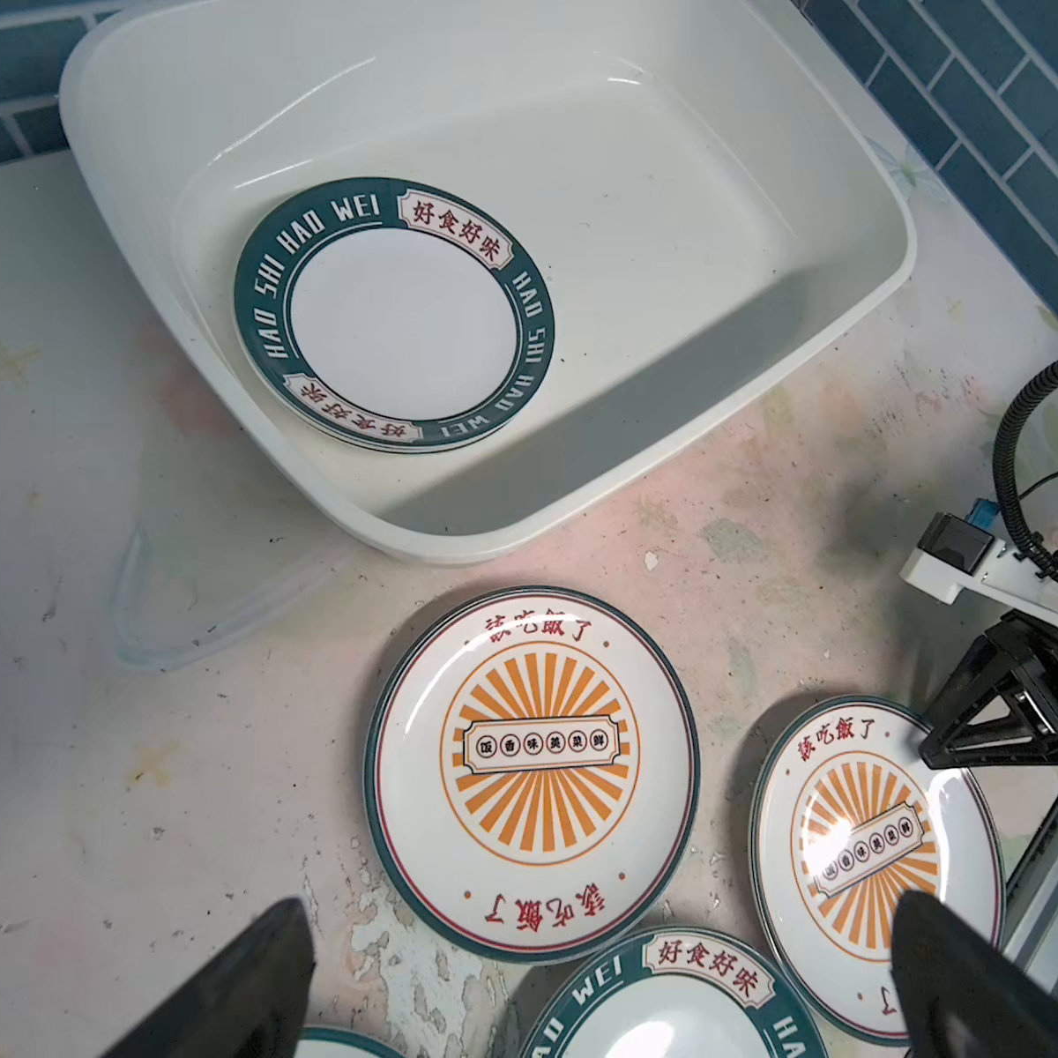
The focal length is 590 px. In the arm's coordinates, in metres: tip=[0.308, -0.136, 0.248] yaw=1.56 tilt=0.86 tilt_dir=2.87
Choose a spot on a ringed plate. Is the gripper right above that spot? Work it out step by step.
Ringed plate: at (677, 994)
Spot straight below the gripper: (474, 829)
Offset right in the picture: about 0.109 m
Offset up in the picture: about -0.076 m
Picture right, in the arm's axes = (cos(yaw), sin(yaw)) = (cos(1.56), sin(1.56)) = (0.011, 1.000)
Picture up, in the arm's axes = (-sin(yaw), cos(yaw)) = (-1.000, 0.011)
Move = offset right * picture right + offset up * picture up = 0.109 * (0.011, 1.000) + (-0.076) * (-1.000, 0.011) = (0.077, 0.108) m
Goal = tip + move = (0.308, -0.136) + (0.077, 0.108) = (0.385, -0.028) m
Length of the move = sqrt(0.077^2 + 0.108^2) = 0.133 m
Lined up (within 0.02 m)? 0.133 >= 0.02, so no
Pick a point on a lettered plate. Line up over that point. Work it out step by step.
Lettered plate: at (530, 773)
Spot straight below the gripper: (474, 829)
Offset right in the picture: about 0.029 m
Offset up in the picture: about 0.026 m
Picture right, in the arm's axes = (cos(yaw), sin(yaw)) = (cos(1.56), sin(1.56)) = (0.011, 1.000)
Picture up, in the arm's axes = (-sin(yaw), cos(yaw)) = (-1.000, 0.011)
Move = offset right * picture right + offset up * picture up = 0.029 * (0.011, 1.000) + 0.026 * (-1.000, 0.011) = (-0.026, 0.029) m
Goal = tip + move = (0.308, -0.136) + (-0.026, 0.029) = (0.282, -0.107) m
Length of the move = sqrt((-0.026)^2 + 0.029^2) = 0.039 m
Lined up before the move (within 0.02 m)? 0.039 >= 0.02, so no
